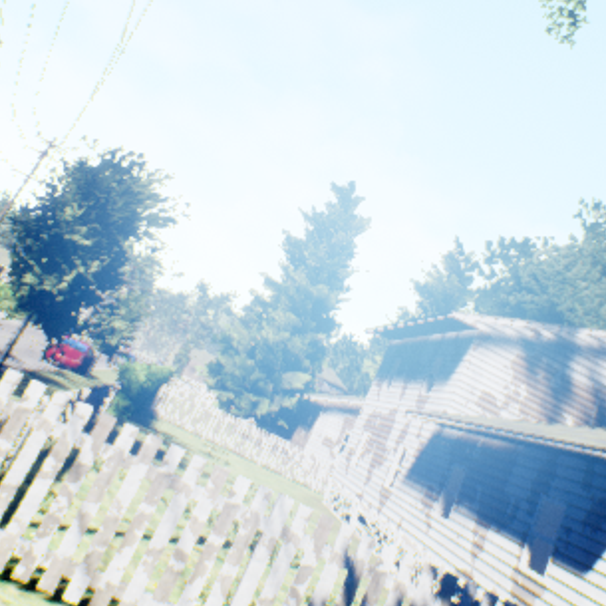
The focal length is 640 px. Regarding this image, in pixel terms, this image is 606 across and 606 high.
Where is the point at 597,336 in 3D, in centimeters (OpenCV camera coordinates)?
(1069, 112, 2267)

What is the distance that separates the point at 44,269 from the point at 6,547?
9756 millimetres

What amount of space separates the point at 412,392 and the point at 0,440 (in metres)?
19.5

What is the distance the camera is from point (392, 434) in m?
25.6

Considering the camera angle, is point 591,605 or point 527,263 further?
point 527,263

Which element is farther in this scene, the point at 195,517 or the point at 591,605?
the point at 591,605

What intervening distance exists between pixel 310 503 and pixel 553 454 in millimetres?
15449

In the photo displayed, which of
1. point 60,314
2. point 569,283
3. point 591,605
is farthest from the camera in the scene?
point 569,283

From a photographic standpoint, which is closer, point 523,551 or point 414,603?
point 414,603

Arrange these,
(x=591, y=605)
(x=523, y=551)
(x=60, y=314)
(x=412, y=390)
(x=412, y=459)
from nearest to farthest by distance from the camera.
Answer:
1. (x=591, y=605)
2. (x=523, y=551)
3. (x=60, y=314)
4. (x=412, y=459)
5. (x=412, y=390)

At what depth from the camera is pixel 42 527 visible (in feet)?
25.2

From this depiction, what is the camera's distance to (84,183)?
17321 millimetres

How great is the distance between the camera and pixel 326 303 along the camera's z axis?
165ft

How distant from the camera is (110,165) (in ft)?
56.9

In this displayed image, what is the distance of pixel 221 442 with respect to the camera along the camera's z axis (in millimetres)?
34096

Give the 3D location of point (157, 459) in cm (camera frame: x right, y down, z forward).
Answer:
(-431, 458, 2070)

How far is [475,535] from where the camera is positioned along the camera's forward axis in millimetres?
16494

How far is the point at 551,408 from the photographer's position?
22.1 metres

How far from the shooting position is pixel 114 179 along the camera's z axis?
17384mm

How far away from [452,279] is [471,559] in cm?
3624

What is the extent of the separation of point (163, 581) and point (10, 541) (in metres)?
1.71

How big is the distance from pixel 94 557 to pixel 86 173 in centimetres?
1257

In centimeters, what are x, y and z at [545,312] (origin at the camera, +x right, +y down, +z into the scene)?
(1475, 43, 3792)
